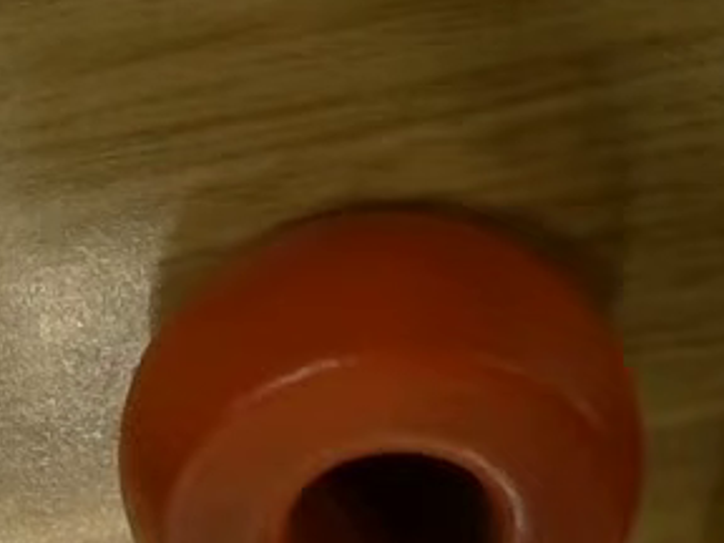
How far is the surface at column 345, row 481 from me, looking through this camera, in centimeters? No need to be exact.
It's roughly 9 centimeters from the lens.

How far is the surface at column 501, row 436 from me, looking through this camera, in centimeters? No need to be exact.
It's roughly 7 centimeters from the lens.

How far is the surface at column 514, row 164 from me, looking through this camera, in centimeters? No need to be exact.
It's roughly 8 centimeters from the lens.

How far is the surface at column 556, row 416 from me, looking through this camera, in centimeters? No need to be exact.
It's roughly 7 centimeters from the lens.

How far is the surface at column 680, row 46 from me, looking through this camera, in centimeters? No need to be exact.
It's roughly 8 centimeters from the lens.

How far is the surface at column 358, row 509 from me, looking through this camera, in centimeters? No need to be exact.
It's roughly 9 centimeters from the lens.

